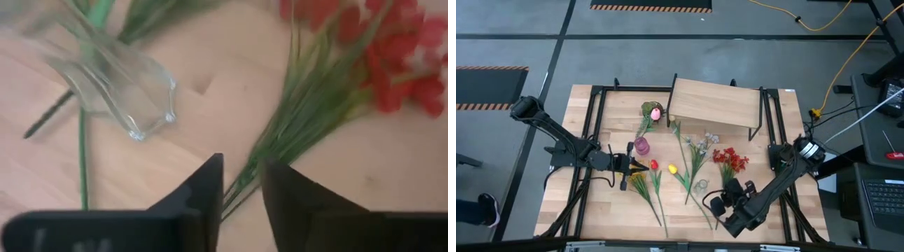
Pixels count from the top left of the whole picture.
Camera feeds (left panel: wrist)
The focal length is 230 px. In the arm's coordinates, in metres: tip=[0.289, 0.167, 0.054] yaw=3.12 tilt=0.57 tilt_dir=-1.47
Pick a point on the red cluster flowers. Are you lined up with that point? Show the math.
Red cluster flowers: at (307, 105)
Spot straight below the gripper: (244, 165)
Error right in the picture ≈ 0.049 m
Error up in the picture ≈ 0.046 m
Picture right, in the arm's axes = (cos(yaw), sin(yaw)) = (cos(3.12), sin(3.12)) = (-1.000, 0.022)
Picture up, in the arm's axes = (-sin(yaw), cos(yaw)) = (-0.022, -1.000)
Move = error right · picture right + error up · picture up = 0.049 · (-1.000, 0.022) + 0.046 · (-0.022, -1.000) = (-0.050, -0.045) m
Goal = tip + move = (0.289, 0.167) + (-0.050, -0.045) = (0.239, 0.122) m
Distance to move = √((-0.050)² + (-0.045)²) = 0.067 m
Lined up (within 0.02 m)? 0.067 ≥ 0.02, so no
